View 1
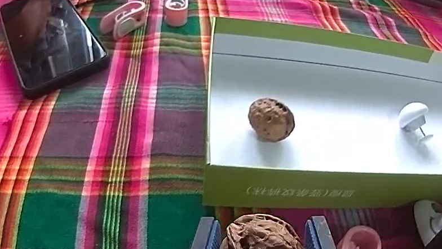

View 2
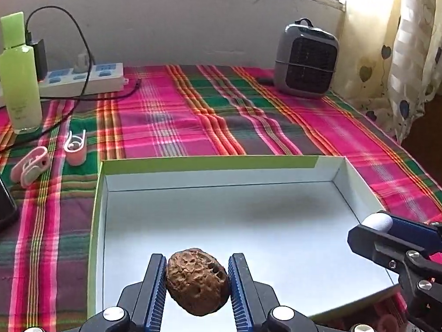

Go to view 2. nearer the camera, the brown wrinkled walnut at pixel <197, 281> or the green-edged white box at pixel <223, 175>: The brown wrinkled walnut.
